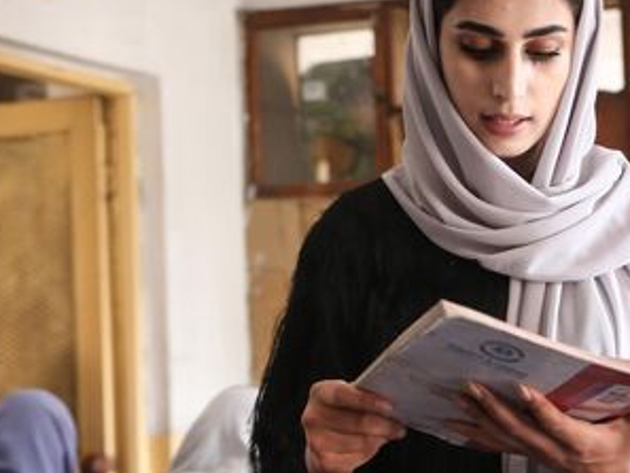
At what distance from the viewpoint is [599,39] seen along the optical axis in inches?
46.0

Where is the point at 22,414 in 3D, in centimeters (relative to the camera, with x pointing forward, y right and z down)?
(264, -62, 38)

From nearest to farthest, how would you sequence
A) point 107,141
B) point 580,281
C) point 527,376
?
point 527,376, point 580,281, point 107,141

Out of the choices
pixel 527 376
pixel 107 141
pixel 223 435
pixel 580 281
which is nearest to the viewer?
pixel 527 376

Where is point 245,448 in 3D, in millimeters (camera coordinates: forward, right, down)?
(2411, -137, 420)

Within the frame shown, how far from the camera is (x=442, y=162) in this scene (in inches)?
44.4

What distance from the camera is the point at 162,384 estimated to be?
12.7 feet

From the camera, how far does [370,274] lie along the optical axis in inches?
43.5

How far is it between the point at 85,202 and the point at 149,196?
20 cm

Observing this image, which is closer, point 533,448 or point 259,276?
point 533,448

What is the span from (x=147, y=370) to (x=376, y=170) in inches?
39.8

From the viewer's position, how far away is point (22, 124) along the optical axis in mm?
3911

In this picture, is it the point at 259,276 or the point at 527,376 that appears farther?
the point at 259,276

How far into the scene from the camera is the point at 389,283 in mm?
1103

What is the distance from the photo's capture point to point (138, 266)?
12.6 feet

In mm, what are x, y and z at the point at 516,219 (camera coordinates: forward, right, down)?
(1089, 184, -15)

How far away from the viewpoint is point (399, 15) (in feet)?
13.4

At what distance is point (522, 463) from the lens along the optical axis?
106 cm

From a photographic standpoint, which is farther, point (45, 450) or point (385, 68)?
point (385, 68)

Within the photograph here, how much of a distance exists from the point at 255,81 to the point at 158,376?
111 cm

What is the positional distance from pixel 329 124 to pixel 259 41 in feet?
1.31

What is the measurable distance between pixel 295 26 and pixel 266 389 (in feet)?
10.6

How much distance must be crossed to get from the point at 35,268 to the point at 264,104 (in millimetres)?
998
